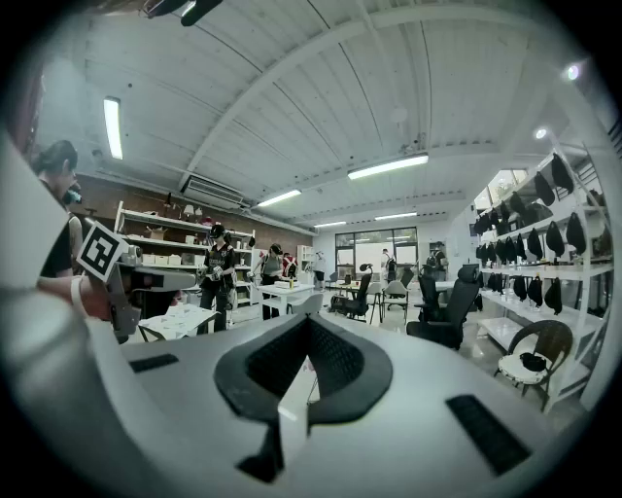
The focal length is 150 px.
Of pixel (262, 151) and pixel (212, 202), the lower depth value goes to pixel (262, 151).
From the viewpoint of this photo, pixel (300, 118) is 1.5 meters away.
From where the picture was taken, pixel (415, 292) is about 4.1 meters away.
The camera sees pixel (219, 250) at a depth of 1.8 meters.
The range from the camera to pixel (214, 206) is 3.3 meters.
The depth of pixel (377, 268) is 4.6 meters.
